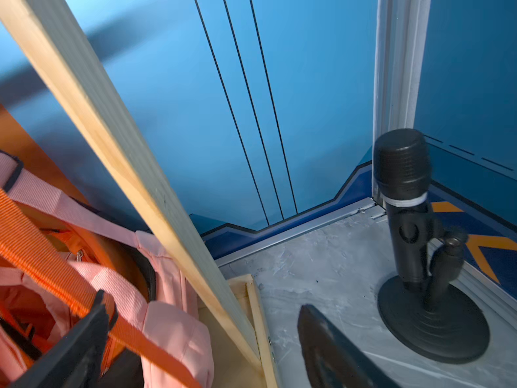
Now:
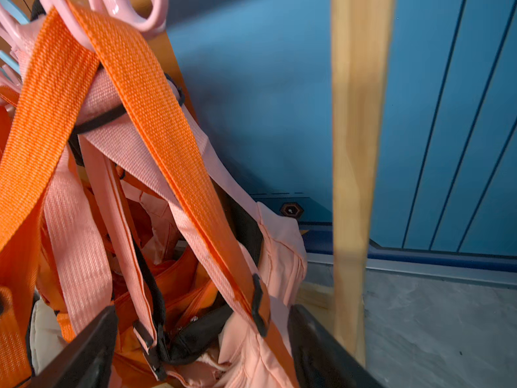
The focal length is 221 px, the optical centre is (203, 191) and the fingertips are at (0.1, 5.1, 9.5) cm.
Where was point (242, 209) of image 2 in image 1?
[118, 242]
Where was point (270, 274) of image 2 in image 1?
[161, 287]
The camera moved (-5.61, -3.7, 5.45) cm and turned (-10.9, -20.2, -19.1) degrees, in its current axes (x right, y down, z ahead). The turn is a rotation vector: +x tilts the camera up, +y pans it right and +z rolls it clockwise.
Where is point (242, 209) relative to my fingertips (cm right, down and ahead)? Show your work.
Same point in image 1: (118, 242)
Lens distortion: small
With the camera's turn undone = (118, 242) rotated by (10.9, 20.2, 19.1) degrees = (195, 182)
Disparity in x = 195 − 242 = -47 px
Pixels from centre = 195 − 203 = -8 px
Depth = (focal length × move right − pixels from centre × move ahead) / disparity = (221 × (-5.61) − (-8) × 5.45) / (-47) = (-1239.81 − (-43.6)) / (-47) = -1196.21 / (-47) = 25.5 cm
Right of the camera ≈ 4.5 cm
Down from the camera ≈ 1.9 cm
Offset = (right, down, depth) − fingertips = (4.5, 1.9, 25.5) − (0.1, 5.1, 9.5) = (4.4, -3.2, 16.0) cm
Between the fingers? no
